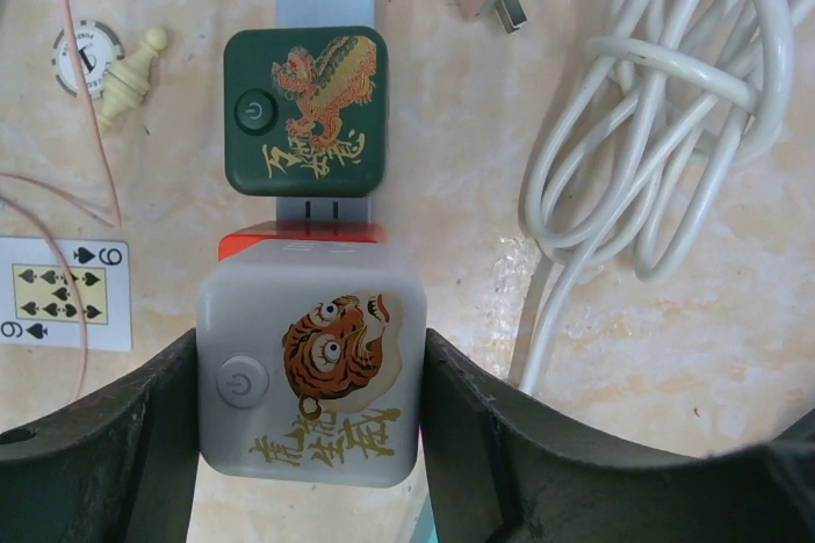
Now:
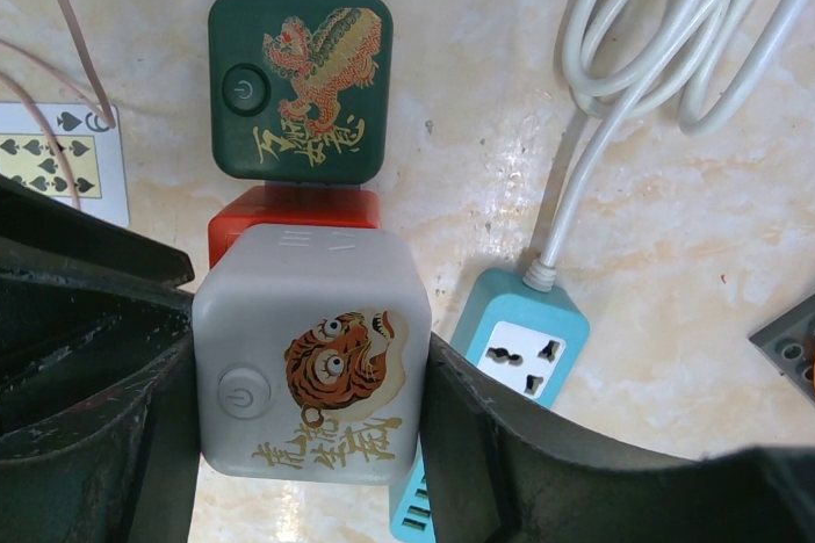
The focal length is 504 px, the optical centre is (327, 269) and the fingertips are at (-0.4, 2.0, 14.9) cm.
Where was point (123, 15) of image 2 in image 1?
[139, 167]
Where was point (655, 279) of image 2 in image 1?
[631, 411]
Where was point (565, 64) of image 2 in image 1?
[529, 219]
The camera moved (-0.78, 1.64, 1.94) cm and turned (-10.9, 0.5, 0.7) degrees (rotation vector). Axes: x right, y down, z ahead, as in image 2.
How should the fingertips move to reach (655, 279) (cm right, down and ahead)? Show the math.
Match in image 1: (631, 411)
Lens distortion: small
With the camera's turn undone = (631, 411) rotated by (10.9, -0.5, -0.7) degrees = (616, 308)
Parallax in x = 616 - 655 = -39 px
Pixels from centre = 616 - 327 = 289 px
Depth = (focal length × move right - pixels from centre × move ahead) / parallax = (504 × (-0.78) - 289 × 1.94) / (-39) = (-393.12 - 560.66) / (-39) = -953.78 / (-39) = 24.5 cm
Right of the camera ≈ 16.1 cm
Down from the camera ≈ 0.5 cm
From the fingertips = (right, down, depth) - fingertips = (16.1, 0.5, 24.5) - (-0.4, 2.0, 14.9) = (16.5, -1.5, 9.6) cm
Between the fingers? no
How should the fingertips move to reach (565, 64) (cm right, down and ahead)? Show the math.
Match in image 1: (529, 219)
Lens distortion: small
With the camera's turn undone = (529, 219) rotated by (10.9, -0.5, -0.7) degrees = (530, 117)
Parallax in y = 117 - 64 = 53 px
Pixels from centre = 117 - 269 = -152 px
Depth = (focal length × move down - pixels from centre × move ahead) / parallax = (504 × 1.64 - (-152) × 1.94) / 53 = (826.56 - (-294.88)) / 53 = 1121.44 / 53 = 21.2 cm
Right of the camera ≈ 10.1 cm
Down from the camera ≈ -8.7 cm
From the fingertips = (right, down, depth) - fingertips = (10.1, -8.7, 21.2) - (-0.4, 2.0, 14.9) = (10.5, -10.7, 6.3) cm
Between the fingers? no
